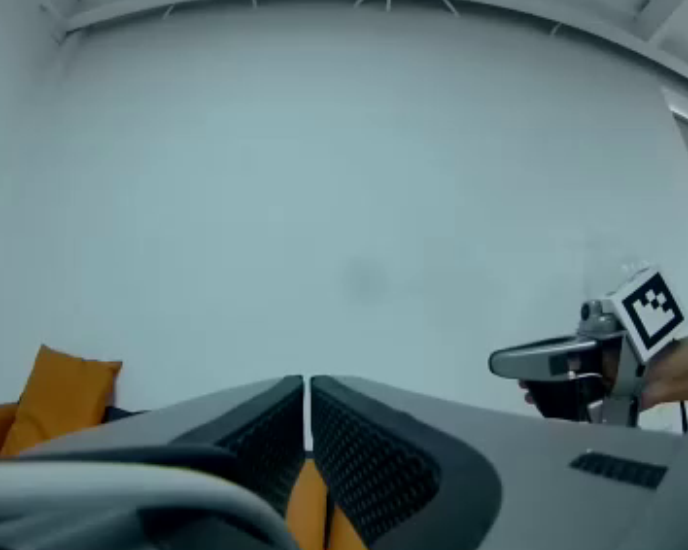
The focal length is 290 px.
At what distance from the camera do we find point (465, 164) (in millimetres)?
1102

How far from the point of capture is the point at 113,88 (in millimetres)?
1059

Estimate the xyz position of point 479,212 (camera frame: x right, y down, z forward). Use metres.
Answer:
(0.519, -0.225, 1.074)

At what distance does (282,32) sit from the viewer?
1.167m

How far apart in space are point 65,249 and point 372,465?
4.829ft

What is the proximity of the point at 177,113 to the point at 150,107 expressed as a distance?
0.172 meters

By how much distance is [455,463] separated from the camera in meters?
0.057

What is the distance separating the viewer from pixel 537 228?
1078 mm

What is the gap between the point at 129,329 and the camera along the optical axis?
36.34 inches

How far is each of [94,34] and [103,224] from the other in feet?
4.950

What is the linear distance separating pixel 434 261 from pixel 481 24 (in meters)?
1.416

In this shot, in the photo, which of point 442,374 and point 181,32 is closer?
point 442,374

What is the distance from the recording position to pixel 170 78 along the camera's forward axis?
1.089 meters

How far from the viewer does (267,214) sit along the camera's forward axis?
1.026 metres

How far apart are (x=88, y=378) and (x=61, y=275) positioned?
0.484 m

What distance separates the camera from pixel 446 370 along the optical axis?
977mm

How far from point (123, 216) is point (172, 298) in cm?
42.4

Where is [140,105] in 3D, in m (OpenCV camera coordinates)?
(-0.967, -0.804, 1.057)

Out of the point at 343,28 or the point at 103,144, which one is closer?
the point at 103,144

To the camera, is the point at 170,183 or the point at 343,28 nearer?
the point at 170,183

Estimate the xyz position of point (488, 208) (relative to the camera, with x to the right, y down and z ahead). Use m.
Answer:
(0.563, -0.242, 1.078)
